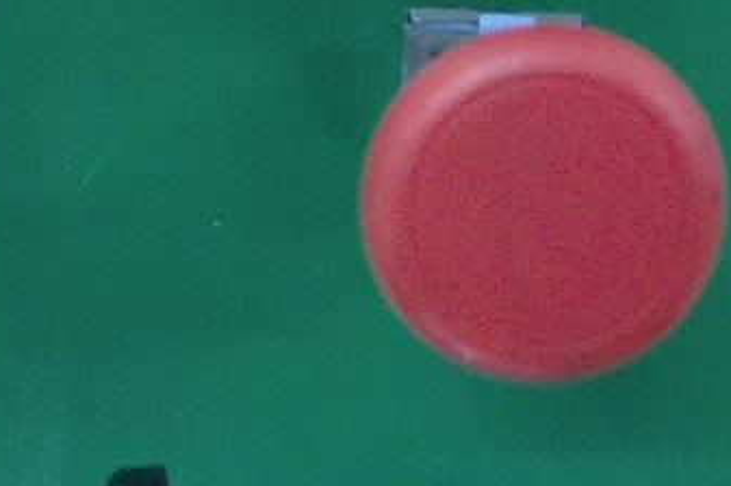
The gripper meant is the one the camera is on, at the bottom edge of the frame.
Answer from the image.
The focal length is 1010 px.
gripper tip distance to the red button located at (x=547, y=185): 66 millimeters
